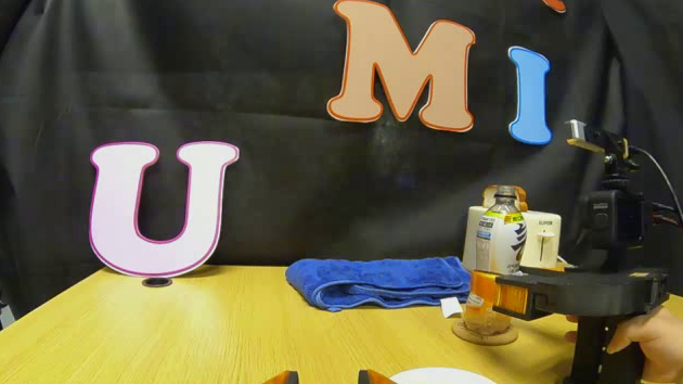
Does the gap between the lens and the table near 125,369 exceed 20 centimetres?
Yes

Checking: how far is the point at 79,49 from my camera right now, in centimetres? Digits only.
51.1

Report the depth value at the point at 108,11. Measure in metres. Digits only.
0.522

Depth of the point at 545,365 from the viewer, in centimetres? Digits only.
28.3

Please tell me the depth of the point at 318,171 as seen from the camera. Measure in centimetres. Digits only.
67.7

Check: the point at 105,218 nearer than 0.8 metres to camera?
Yes

